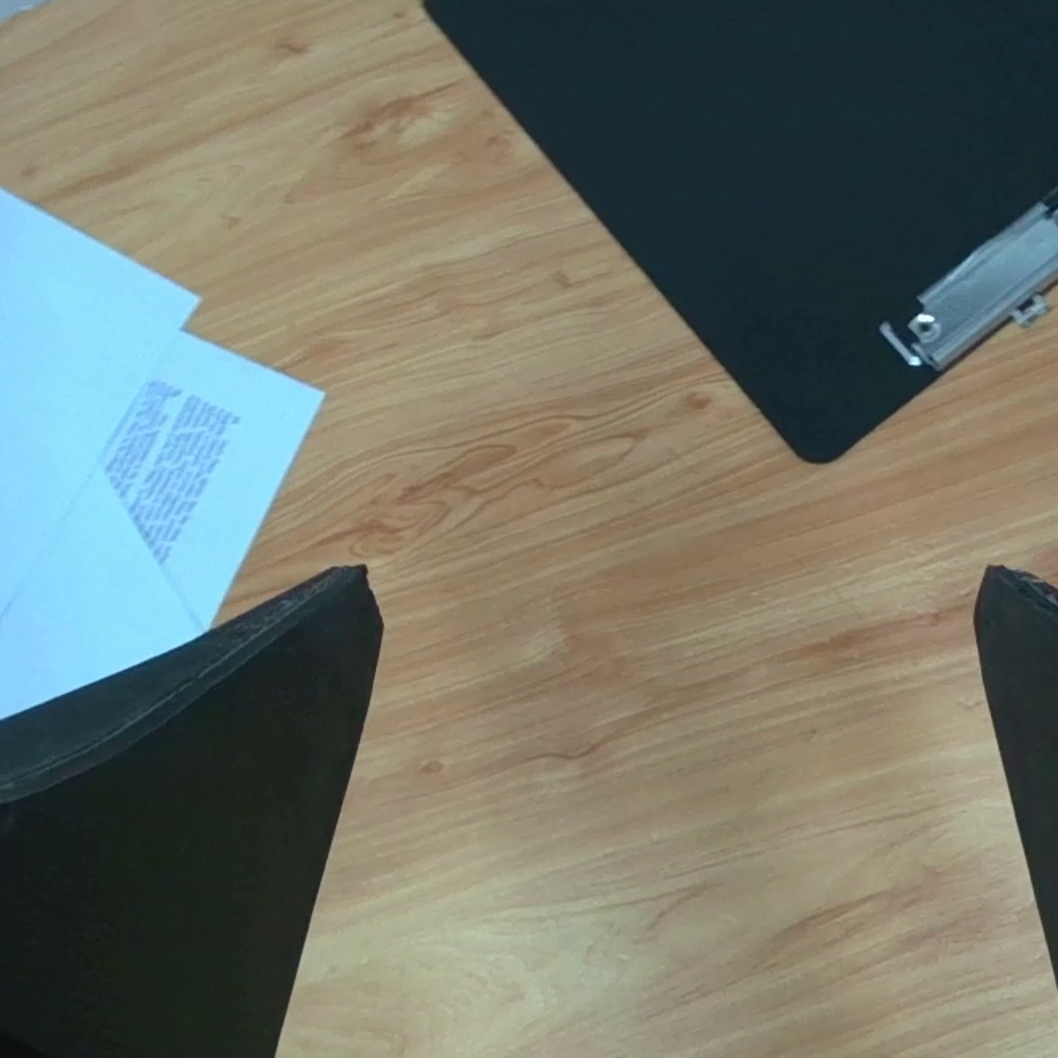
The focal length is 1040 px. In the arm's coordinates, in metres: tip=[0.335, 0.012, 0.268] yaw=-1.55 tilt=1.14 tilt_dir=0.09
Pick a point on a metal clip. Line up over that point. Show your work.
Metal clip: pixel (999, 292)
Going straight down, the gripper lands at: (790, 686)
Error right in the picture ~ 0.089 m
Error up in the picture ~ 0.152 m
Picture right, in the arm's axes = (cos(yaw), sin(yaw)) = (cos(-1.55), sin(-1.55)) = (0.021, -1.000)
Picture up, in the arm's axes = (-sin(yaw), cos(yaw)) = (1.000, 0.021)
Move = error right * picture right + error up * picture up = 0.089 * (0.021, -1.000) + 0.152 * (1.000, 0.021) = (0.154, -0.086) m
New position = tip + move = (0.335, 0.012) + (0.154, -0.086) = (0.489, -0.074) m
Distance to move = sqrt(0.154**2 + (-0.086)**2) = 0.176 m
Lined up to begin with (within 0.02 m)? 0.176 >= 0.02, so no
